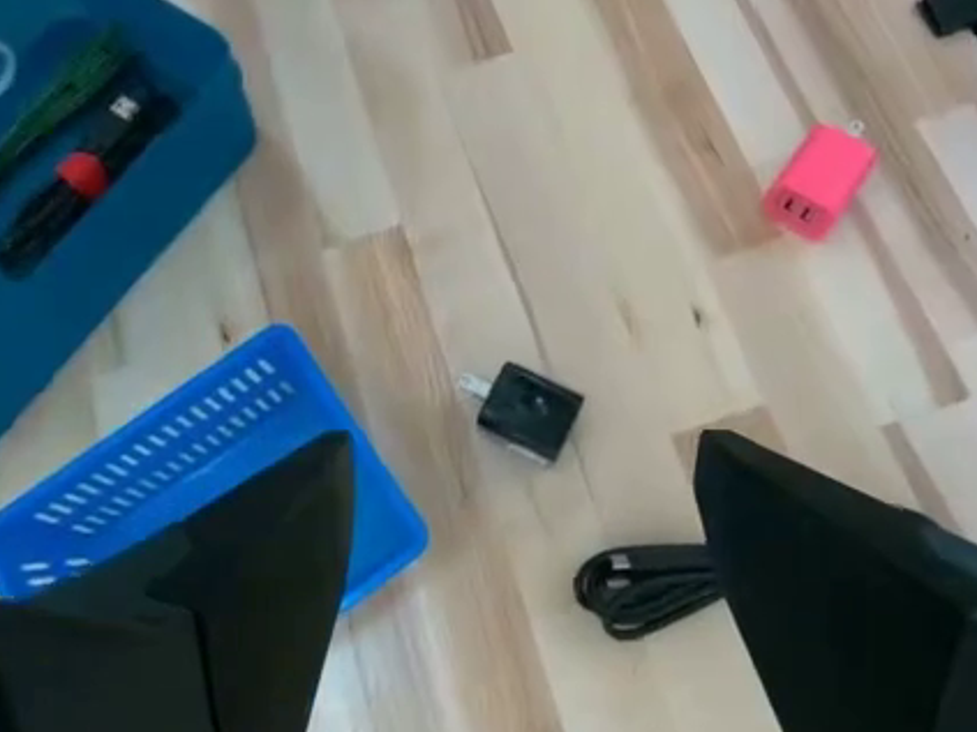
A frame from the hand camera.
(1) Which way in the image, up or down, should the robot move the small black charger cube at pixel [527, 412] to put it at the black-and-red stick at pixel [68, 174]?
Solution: up
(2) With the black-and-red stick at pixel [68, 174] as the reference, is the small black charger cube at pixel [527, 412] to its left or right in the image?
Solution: right
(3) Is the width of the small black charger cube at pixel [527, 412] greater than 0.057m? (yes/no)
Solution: no
